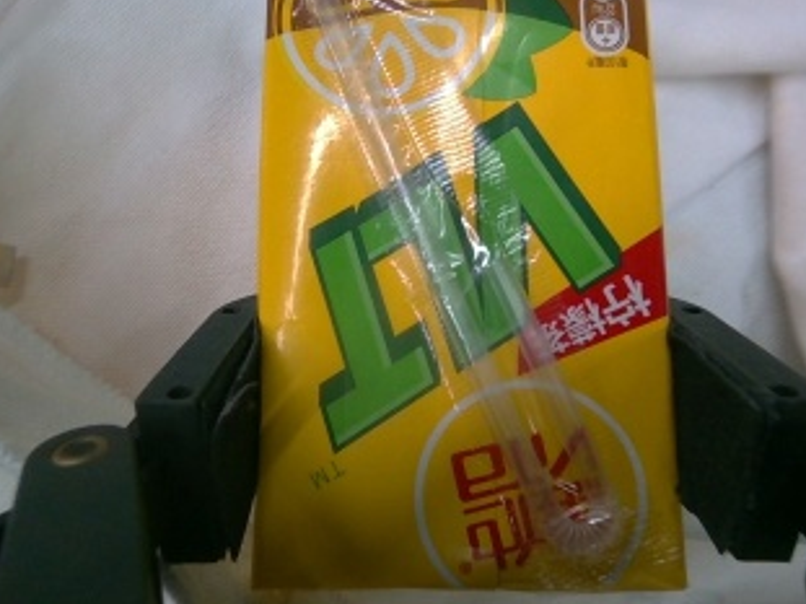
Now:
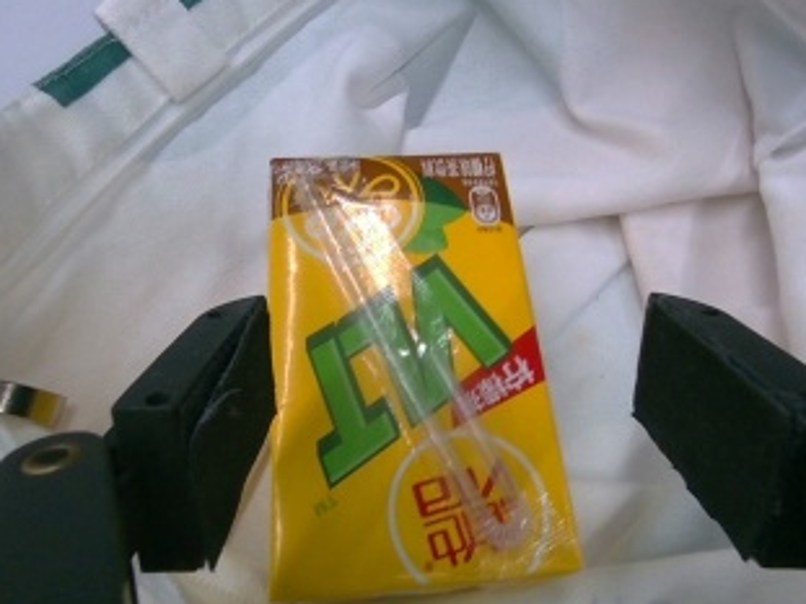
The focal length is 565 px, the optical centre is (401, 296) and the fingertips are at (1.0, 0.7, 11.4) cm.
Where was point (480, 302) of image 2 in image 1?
[580, 184]
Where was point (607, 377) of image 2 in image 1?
[704, 295]
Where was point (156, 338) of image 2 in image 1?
[136, 185]
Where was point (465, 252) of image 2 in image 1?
[563, 101]
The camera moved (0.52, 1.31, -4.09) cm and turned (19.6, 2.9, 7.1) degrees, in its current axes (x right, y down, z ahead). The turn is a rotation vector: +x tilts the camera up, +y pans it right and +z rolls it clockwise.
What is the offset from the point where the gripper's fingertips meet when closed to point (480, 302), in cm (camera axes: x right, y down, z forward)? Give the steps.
Same point in image 1: (580, 184)
Lens distortion: small
With the camera's turn undone = (580, 184) rotated by (-19.6, -2.9, -7.1) degrees = (544, 360)
Shift in x = 544 - 480 = 64 px
Pixels from centre = 544 - 401 = 143 px
Depth = (focal length * move right - pixels from centre * move ahead) / shift = (565 * 0.52 - 143 * (-4.09)) / 64 = (293.8 - (-584.87)) / 64 = 878.67 / 64 = 13.7 cm
Right of the camera = (x - centre x) * depth / focal length = (480 - 401) * 13.7 / 565 = 1.9 cm
Down from the camera = (y - centre y) * depth / focal length = (302 - 296) * 13.7 / 565 = 0.1 cm
From the fingertips = (right, down, depth) - fingertips = (1.9, 0.1, 13.7) - (1.0, 0.7, 11.4) = (0.9, -0.6, 2.3) cm
Between the fingers? no
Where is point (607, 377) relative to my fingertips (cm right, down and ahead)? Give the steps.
Same point in image 1: (704, 295)
Lens distortion: small
With the camera's turn undone = (704, 295) rotated by (-19.6, -2.9, -7.1) degrees = (691, 455)
Shift in x = 691 - 607 = 84 px
Pixels from centre = 691 - 401 = 290 px
Depth = (focal length * move right - pixels from centre * move ahead) / shift = (565 * 0.52 - 290 * (-4.09)) / 84 = (293.8 - (-1186.1)) / 84 = 1479.9 / 84 = 17.6 cm
Right of the camera = (x - centre x) * depth / focal length = (607 - 401) * 17.6 / 565 = 6.4 cm
Down from the camera = (y - centre y) * depth / focal length = (377 - 296) * 17.6 / 565 = 2.5 cm
From the fingertips = (right, down, depth) - fingertips = (6.4, 2.5, 17.6) - (1.0, 0.7, 11.4) = (5.4, 1.8, 6.2) cm
Between the fingers? no
